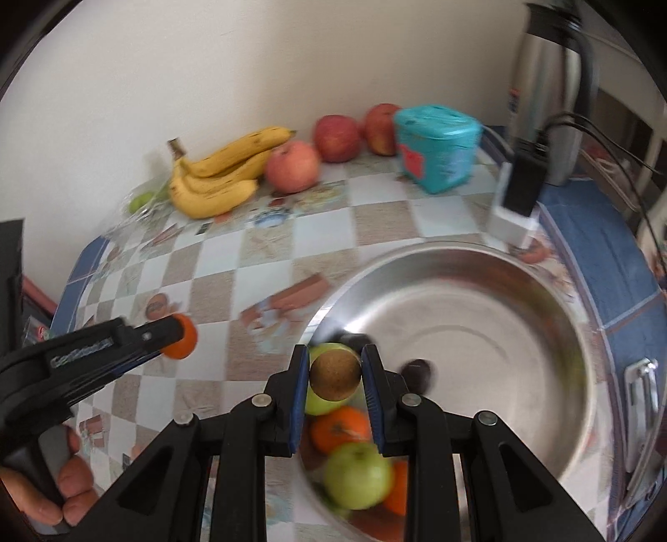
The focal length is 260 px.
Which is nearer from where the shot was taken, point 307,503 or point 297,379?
point 297,379

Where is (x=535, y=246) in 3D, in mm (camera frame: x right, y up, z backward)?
(211, 42, -202)

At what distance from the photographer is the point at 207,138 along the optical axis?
360 mm

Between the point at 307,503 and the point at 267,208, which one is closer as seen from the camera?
the point at 307,503

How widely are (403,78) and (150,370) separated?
0.534m

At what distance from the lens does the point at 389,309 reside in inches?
7.96

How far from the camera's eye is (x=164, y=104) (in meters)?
0.290

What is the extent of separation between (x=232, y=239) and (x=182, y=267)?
8.1 centimetres

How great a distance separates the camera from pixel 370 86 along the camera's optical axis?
1.007 feet

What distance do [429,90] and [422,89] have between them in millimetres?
11

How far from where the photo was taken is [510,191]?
0.179m

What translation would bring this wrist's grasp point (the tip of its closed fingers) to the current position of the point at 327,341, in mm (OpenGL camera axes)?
(-5, -4, -57)

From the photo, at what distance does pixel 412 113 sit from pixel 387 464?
307 millimetres

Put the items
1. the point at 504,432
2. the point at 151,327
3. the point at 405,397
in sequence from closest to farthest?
the point at 504,432
the point at 405,397
the point at 151,327

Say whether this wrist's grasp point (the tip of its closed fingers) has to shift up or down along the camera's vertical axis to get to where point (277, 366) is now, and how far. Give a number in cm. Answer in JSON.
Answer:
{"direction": "down", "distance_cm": 3.0}

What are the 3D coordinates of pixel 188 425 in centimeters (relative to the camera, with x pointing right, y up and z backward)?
(-4.4, -4.3, -6.1)

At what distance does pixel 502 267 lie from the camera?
17.2 cm

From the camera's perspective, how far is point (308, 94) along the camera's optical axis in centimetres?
31.8

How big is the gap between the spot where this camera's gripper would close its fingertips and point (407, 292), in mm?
100

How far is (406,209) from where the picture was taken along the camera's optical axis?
10.25 inches

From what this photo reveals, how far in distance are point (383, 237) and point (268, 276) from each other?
0.121 m

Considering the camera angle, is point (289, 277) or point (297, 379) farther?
point (289, 277)

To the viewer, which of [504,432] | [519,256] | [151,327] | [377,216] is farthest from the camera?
[377,216]

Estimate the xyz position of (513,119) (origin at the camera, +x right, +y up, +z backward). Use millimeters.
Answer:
(249, 230, -227)

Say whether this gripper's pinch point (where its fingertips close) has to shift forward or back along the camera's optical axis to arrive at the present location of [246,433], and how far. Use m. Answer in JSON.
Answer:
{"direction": "back", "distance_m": 0.068}

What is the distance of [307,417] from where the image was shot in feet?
0.517

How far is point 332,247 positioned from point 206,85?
35.7 cm
